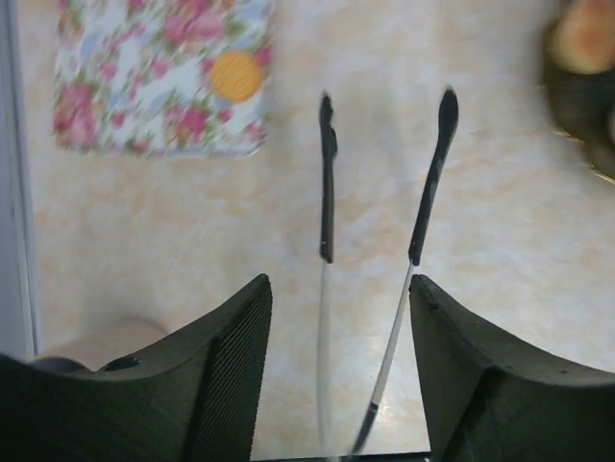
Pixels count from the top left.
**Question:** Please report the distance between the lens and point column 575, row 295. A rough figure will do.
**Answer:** 38 centimeters

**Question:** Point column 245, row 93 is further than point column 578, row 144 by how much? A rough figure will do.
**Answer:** 6 centimeters

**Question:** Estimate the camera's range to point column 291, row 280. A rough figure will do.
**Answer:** 41 centimeters

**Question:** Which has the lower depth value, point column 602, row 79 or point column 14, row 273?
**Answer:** Point column 602, row 79

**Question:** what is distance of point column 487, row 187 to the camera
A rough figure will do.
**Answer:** 39 centimeters

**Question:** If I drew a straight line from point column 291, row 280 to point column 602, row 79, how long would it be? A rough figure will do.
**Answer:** 34 centimeters

